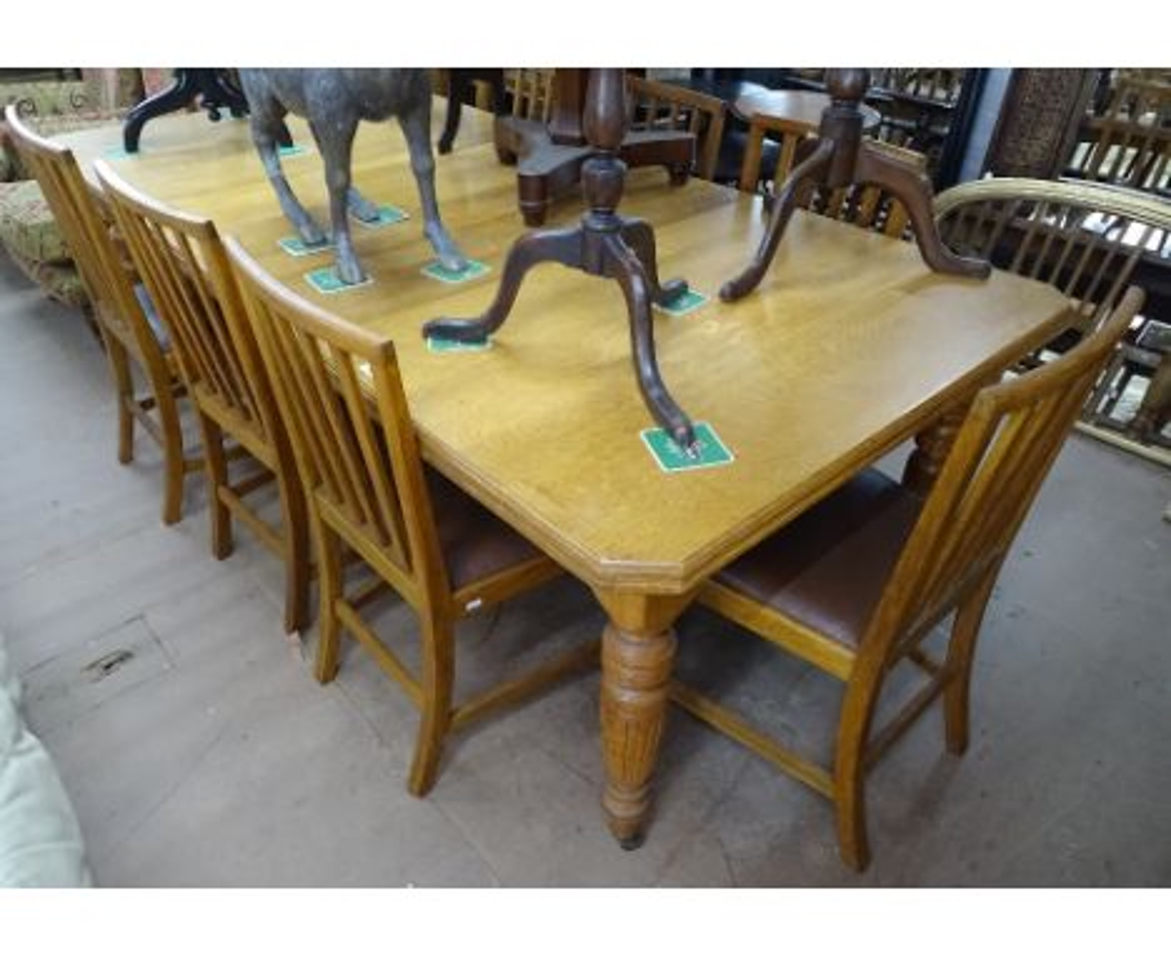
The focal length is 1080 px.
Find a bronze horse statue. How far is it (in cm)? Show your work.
Pixel: (336, 146)
Edges: (283, 71), (456, 271)
Apparent size = √((456 − 283)² + (271 − 71)²) = 264 px
Real size ≈ 52.0 cm
Depth = focal length × real size / apparent size = 1080 × 52.0 / 264 = 212.7 cm
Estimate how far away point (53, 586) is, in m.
2.858
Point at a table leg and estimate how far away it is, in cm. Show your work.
Pixel: (634, 701)
Edges: (624, 847), (644, 594)
Apparent size = √((644 − 624)² + (847 − 594)²) = 254 px
Real size ≈ 43.9 cm
Depth = focal length × real size / apparent size = 1080 × 43.9 / 254 = 186.7 cm
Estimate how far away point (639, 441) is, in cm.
179.9
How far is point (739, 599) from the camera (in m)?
2.013
